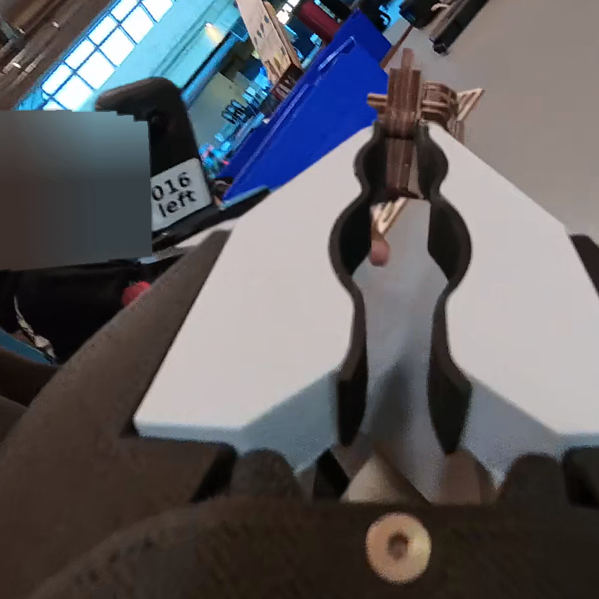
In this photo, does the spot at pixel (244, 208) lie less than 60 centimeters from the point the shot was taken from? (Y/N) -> Y
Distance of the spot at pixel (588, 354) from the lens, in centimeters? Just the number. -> 7.0
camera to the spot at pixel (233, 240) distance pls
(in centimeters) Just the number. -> 9.6
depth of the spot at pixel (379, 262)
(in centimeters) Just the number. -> 34.7
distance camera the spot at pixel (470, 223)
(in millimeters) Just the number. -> 91
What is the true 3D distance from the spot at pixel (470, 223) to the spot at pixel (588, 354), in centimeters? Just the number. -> 3.1
